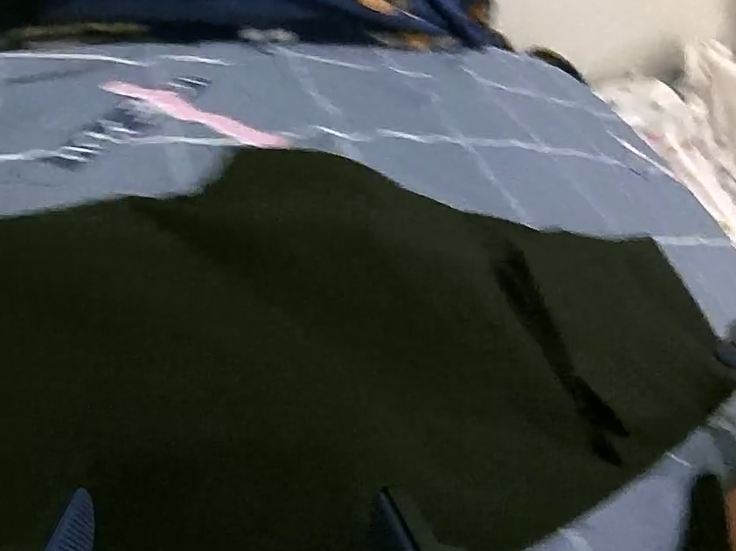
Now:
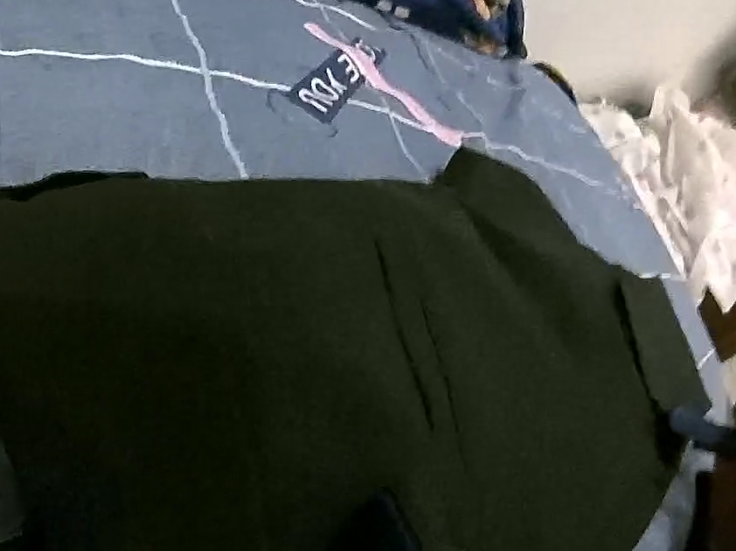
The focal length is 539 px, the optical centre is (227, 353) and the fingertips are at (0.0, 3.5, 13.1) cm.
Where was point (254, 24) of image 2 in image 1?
[50, 102]
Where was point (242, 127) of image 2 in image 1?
out of view
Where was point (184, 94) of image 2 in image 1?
out of view
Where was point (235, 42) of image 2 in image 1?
[18, 126]
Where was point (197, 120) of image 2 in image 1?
out of view
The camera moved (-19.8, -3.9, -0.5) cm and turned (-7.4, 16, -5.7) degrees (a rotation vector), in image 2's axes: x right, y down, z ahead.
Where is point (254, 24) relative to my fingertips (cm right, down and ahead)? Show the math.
Match in image 1: (50, 102)
Lens distortion: too large to triangulate
Estimated depth ≈ 26.4 cm
Right of the camera ≈ 1.5 cm
Down from the camera ≈ -18.7 cm
Offset = (right, down, depth) - fingertips = (1.5, -18.7, 26.4) - (0.0, 3.5, 13.1) = (1.5, -22.2, 13.3) cm
Would closing now pinch that exact spot? no
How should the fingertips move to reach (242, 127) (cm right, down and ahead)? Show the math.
Match in image 1: out of view, so can't triangulate
Estimated depth ≈ 21.2 cm
Right of the camera ≈ 0.6 cm
Down from the camera ≈ -9.5 cm
Offset = (right, down, depth) - fingertips = (0.6, -9.5, 21.2) - (0.0, 3.5, 13.1) = (0.6, -13.0, 8.1) cm
Would closing now pinch that exact spot? no
